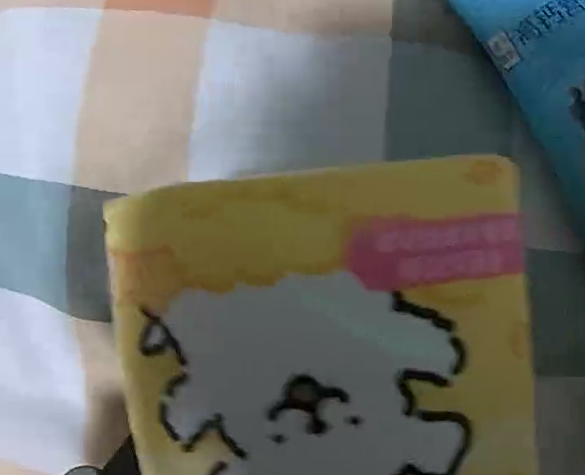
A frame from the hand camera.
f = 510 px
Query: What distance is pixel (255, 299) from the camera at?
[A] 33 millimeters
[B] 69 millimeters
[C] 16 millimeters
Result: [B] 69 millimeters
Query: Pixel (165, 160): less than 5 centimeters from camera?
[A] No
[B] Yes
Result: [A] No
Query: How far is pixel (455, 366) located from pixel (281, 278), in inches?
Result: 1.0 inches
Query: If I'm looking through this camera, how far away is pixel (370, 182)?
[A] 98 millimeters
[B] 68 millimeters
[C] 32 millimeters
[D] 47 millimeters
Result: [B] 68 millimeters
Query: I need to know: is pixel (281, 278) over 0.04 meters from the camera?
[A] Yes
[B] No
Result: [A] Yes
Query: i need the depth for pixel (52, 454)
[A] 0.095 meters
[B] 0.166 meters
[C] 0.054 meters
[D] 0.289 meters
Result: [A] 0.095 meters
